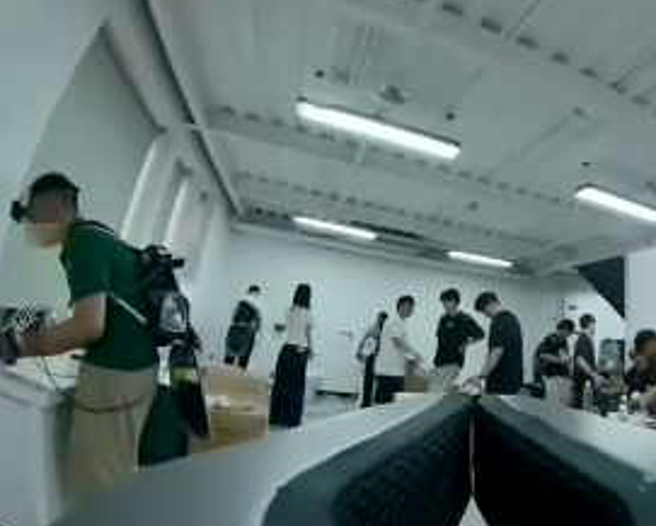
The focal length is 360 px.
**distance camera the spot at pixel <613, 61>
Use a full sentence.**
In camera coordinates, the spot at pixel <613, 61> has a depth of 4.7 feet.

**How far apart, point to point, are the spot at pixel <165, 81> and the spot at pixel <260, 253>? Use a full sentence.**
The distance from the spot at pixel <165, 81> to the spot at pixel <260, 253> is 9.7 feet.

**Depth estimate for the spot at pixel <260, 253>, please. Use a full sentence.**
The distance between the lens and the spot at pixel <260, 253> is 17.4 feet.

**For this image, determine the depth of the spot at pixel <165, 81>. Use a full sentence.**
Measured from the camera, the spot at pixel <165, 81> is 8.4 feet away.

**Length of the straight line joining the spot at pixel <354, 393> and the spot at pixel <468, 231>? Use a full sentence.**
Measured point to point, the spot at pixel <354, 393> and the spot at pixel <468, 231> are 9.7 feet apart.

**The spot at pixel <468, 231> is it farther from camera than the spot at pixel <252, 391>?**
yes

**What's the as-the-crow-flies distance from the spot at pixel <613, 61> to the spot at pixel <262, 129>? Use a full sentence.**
In the real scene, the spot at pixel <613, 61> and the spot at pixel <262, 129> are separated by 9.3 feet, point to point.

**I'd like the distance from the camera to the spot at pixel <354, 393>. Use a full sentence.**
From the lens, the spot at pixel <354, 393> is about 18.3 feet away.

